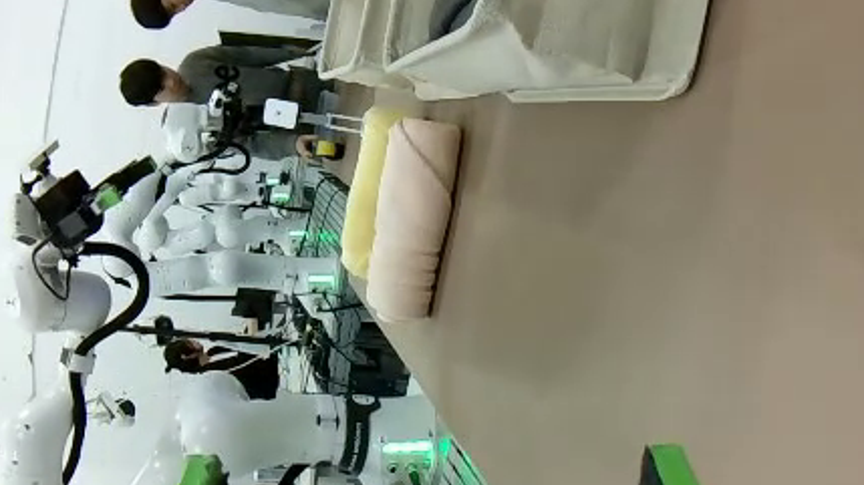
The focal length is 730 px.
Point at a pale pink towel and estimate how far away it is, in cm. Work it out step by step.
Pixel: (413, 204)
Opposite edges: (398, 320), (426, 121)
Size in the image = √((426 − 398)² + (320 − 121)²) = 201 px
True size ≈ 21.1 cm
Depth = focal length × true size ÷ size in the image = 730 × 21.1 ÷ 201 = 76.6 cm
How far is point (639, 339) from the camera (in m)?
0.41
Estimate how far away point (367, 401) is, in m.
1.16
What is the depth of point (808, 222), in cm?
29.1
